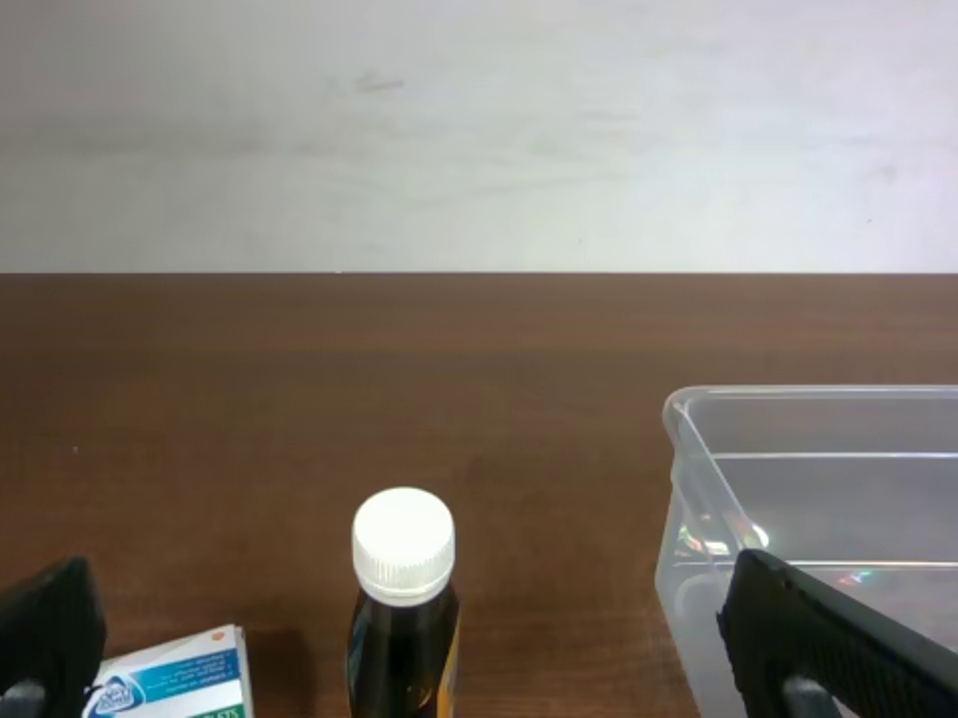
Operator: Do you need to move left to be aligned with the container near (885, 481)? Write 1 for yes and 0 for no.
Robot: 0
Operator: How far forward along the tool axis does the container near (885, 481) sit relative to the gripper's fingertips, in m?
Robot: 0.159
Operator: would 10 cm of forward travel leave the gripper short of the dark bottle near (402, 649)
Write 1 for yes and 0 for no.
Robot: 0
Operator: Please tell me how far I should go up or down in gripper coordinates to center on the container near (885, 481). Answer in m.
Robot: 0.099 down
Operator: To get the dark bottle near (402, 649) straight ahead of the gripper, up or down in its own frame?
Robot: down
